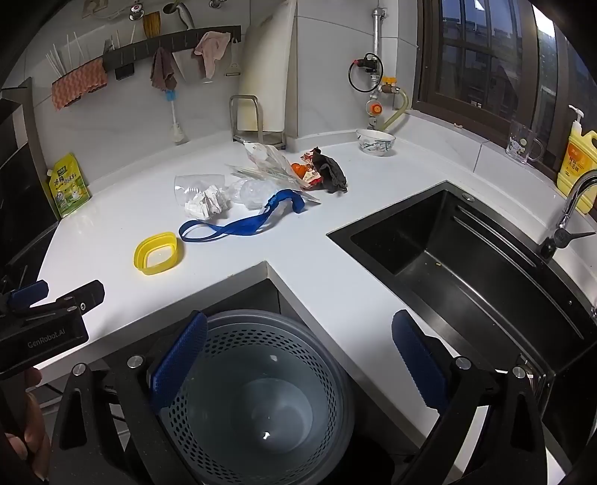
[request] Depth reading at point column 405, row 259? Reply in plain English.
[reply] It's about 533 mm away.
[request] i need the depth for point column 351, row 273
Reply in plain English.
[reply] 280 mm or so.
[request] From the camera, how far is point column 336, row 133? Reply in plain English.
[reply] About 633 mm.
